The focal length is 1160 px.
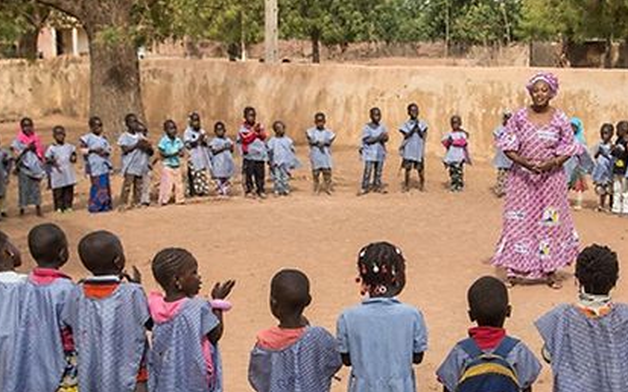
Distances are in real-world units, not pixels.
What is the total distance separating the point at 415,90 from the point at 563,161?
10.6 meters

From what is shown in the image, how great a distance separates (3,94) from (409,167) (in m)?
17.4

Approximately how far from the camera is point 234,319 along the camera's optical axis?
9445 millimetres

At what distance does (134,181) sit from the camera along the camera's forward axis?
15.4 meters

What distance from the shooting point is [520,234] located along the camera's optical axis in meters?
10.2

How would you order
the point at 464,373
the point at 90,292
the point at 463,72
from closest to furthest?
the point at 464,373 → the point at 90,292 → the point at 463,72

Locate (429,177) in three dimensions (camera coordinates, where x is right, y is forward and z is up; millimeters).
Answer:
(1836, 18263, 299)

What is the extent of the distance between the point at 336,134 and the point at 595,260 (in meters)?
17.1

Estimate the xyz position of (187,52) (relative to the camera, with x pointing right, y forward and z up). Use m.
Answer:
(-4.65, 43.91, 5.33)

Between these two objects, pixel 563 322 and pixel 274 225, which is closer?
pixel 563 322

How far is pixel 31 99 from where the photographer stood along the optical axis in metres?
31.5

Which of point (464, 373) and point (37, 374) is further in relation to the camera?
point (37, 374)

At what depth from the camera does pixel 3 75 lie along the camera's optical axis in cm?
3095

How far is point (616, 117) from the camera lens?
17758mm

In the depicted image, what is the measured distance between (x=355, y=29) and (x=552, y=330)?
107 ft

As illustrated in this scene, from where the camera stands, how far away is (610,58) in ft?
95.9

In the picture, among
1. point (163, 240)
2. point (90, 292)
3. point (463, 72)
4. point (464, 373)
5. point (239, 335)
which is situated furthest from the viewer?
point (463, 72)

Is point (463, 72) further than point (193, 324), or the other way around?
point (463, 72)

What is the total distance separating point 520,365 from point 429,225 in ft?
28.0

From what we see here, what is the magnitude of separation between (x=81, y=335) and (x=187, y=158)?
1027cm

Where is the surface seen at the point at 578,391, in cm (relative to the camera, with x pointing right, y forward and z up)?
(112, 479, -83)

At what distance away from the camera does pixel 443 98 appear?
20106 mm

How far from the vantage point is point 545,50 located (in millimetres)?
30691
